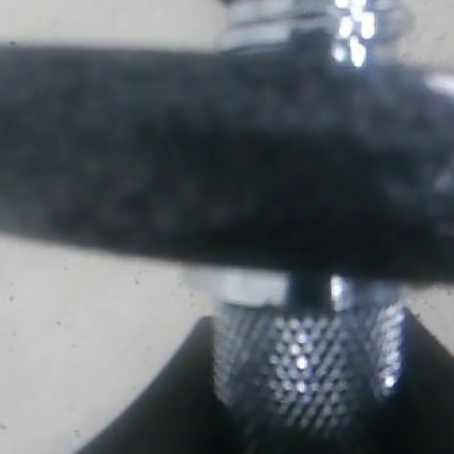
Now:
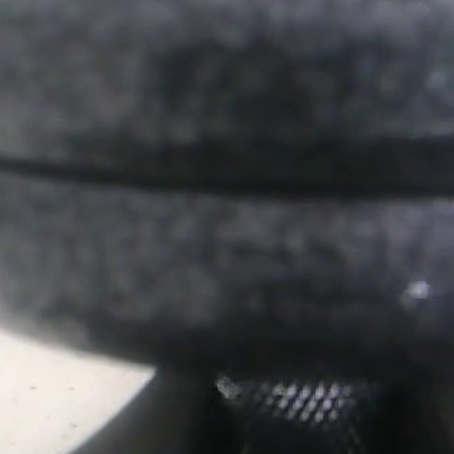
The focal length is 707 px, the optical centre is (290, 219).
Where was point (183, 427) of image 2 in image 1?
on the gripper
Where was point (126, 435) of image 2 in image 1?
on the gripper
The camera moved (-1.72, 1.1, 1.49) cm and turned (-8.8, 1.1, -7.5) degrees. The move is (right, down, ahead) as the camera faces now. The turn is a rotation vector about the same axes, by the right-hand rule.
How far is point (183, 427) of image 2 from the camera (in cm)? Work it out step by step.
Same point in image 1: it moves with the camera, so can't triangulate
Depth ≈ 8.6 cm
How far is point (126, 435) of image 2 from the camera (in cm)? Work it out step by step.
Same point in image 1: it moves with the camera, so can't triangulate
Depth ≈ 8.4 cm
